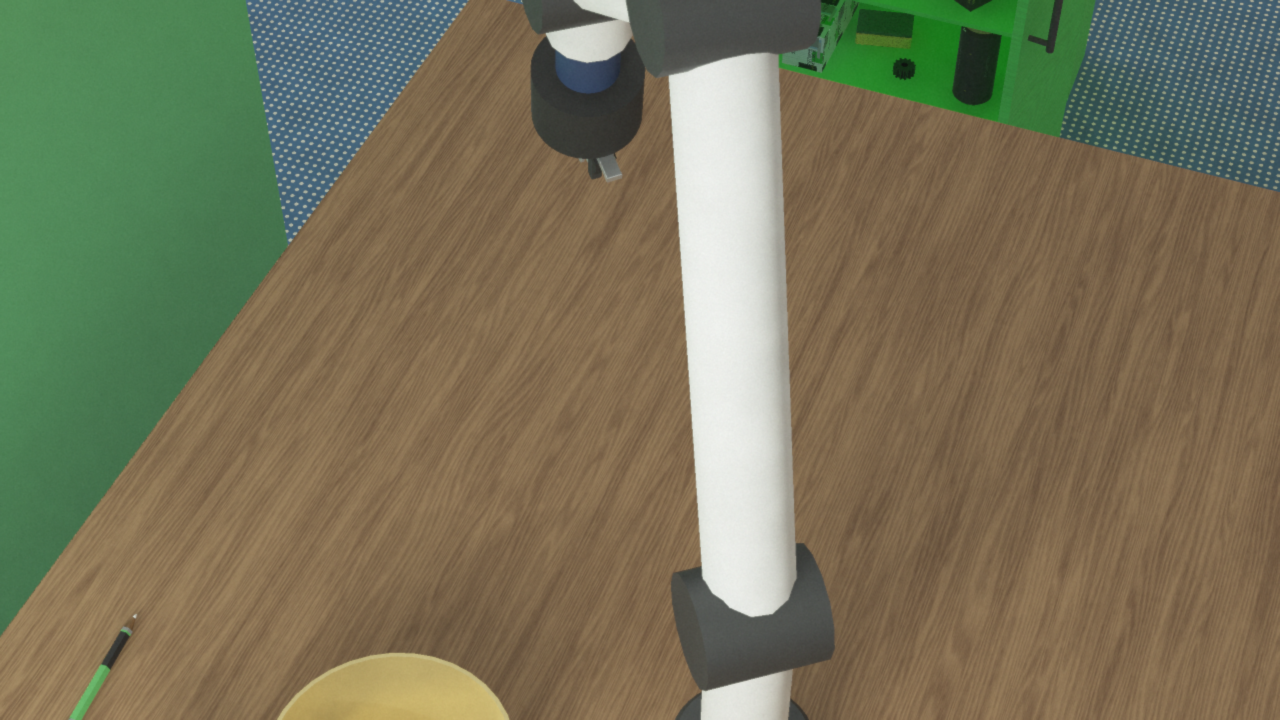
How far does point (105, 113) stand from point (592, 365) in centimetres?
62.8

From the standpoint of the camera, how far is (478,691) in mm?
1432

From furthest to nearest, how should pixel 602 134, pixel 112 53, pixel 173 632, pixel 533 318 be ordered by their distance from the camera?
pixel 112 53 → pixel 533 318 → pixel 173 632 → pixel 602 134

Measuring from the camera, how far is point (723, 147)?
1.126m

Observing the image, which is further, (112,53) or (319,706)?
(112,53)

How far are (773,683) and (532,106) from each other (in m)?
0.447

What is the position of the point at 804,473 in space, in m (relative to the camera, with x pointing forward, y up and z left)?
(1.677, -0.092, -0.134)

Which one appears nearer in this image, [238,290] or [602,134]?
[602,134]

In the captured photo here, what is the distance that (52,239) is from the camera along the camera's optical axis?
202.6 cm

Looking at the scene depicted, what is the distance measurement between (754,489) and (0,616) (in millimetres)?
1154

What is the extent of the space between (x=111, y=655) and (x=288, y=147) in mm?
1626

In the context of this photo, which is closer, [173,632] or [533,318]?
[173,632]

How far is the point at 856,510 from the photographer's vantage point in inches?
64.98

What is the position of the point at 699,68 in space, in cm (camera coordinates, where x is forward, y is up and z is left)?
(110.3, 15.6, -3.2)

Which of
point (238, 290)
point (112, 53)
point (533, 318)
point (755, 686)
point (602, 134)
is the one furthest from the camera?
point (238, 290)

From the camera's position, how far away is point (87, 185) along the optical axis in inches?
81.10

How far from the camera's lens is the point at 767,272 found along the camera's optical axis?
3.867 ft

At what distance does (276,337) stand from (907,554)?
575mm

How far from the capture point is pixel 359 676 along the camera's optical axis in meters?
1.448

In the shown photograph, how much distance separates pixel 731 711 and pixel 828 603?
0.389ft

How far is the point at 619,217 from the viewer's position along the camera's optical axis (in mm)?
1883

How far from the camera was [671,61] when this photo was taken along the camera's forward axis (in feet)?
3.554

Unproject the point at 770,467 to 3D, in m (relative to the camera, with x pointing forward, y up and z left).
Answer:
(1.253, -0.065, -0.079)
